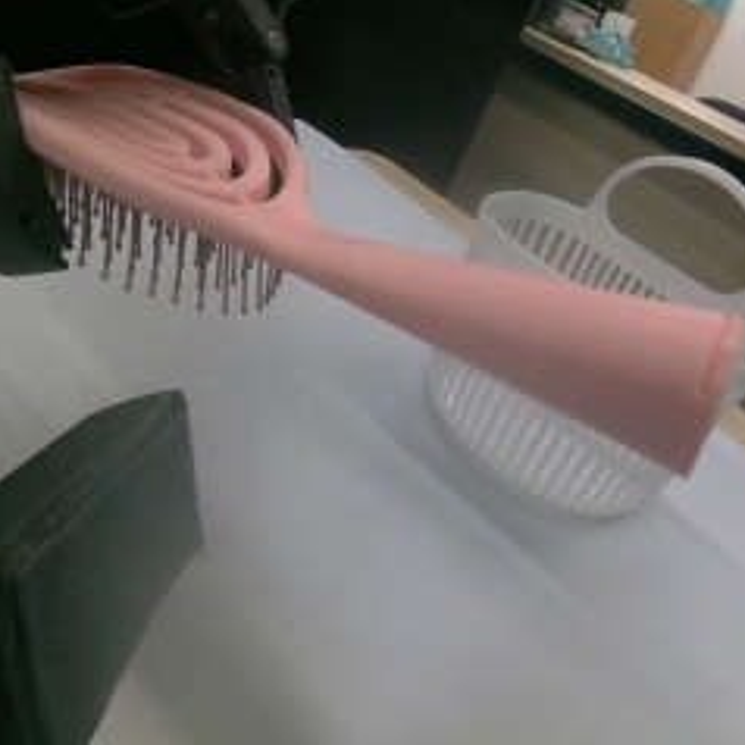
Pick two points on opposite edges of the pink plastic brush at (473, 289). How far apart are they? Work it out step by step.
Actual size ≈ 14.1 cm
Edge pixels: (27, 136), (728, 378)
Size in the image = √((728 − 27)² + (378 − 136)²) = 742 px
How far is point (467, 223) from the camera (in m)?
0.61
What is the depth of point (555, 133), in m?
1.61
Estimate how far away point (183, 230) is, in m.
0.15
